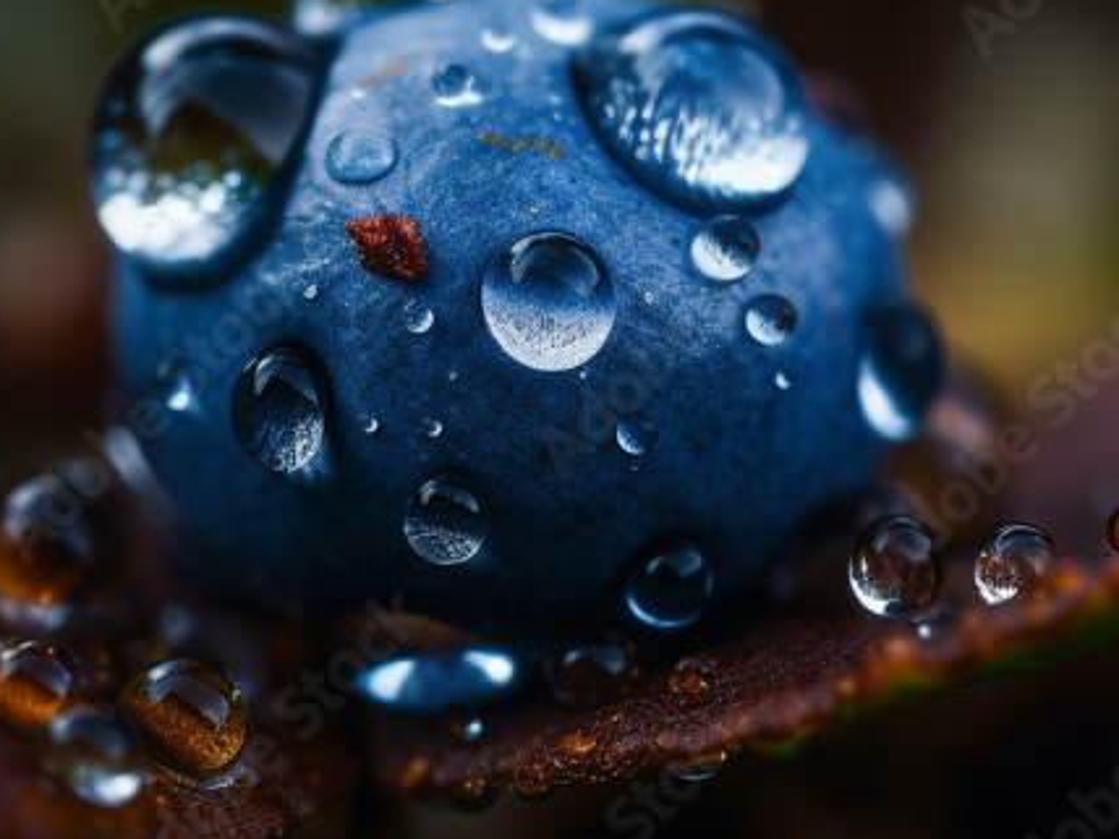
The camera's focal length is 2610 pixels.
Prompt: Estimate the camera's range to the water droplet seen at (197, 142).
1: 4.2 cm 2: 2.2 cm
Response: 1

Prompt: Where along the depth axis is the blueberry, counting from the camera?
1: 4.0 cm 2: 2.2 cm
Response: 1

Prompt: If I drew a straight line from the blueberry seen at (500, 294) to the water droplet seen at (197, 142), how long would it be? In centimeters, please.
Response: 0.6 cm.

